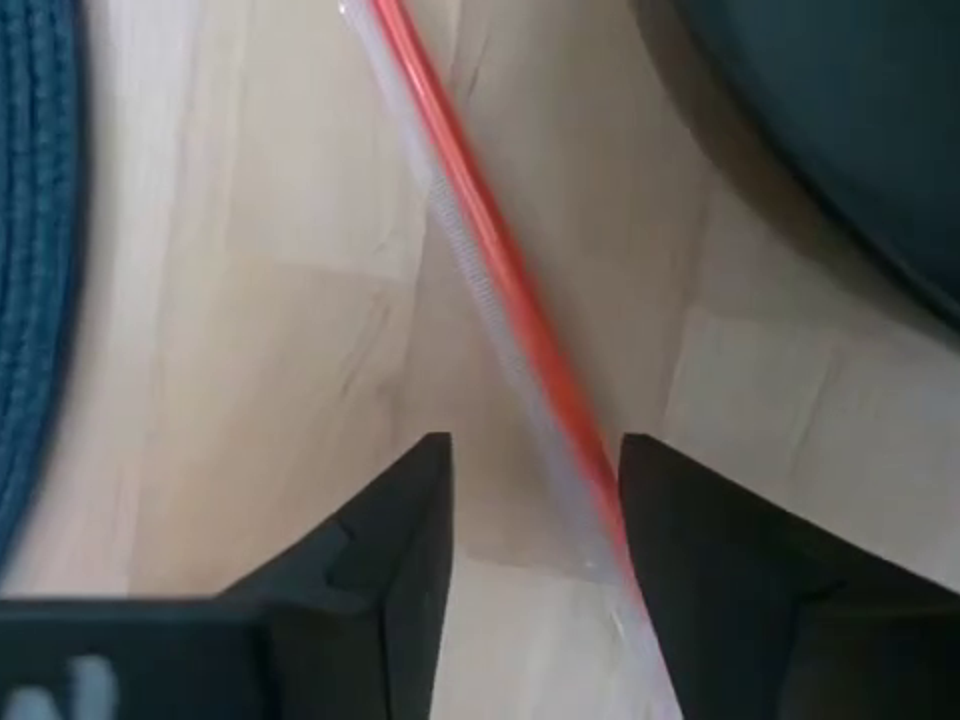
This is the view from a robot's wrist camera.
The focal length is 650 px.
[request] How far should you strafe to line up with the straw near x=507, y=301?
[reply] 0.2 centimeters to the left, more or less.
[request] Measured only along the gripper's pointing direction, how far away from the fingertips is the straw near x=507, y=301?
[reply] Looks like 2.6 centimeters.
[request] distance from fingertips to the black bowl near x=947, y=163?
[reply] Estimated at 9.2 centimeters.
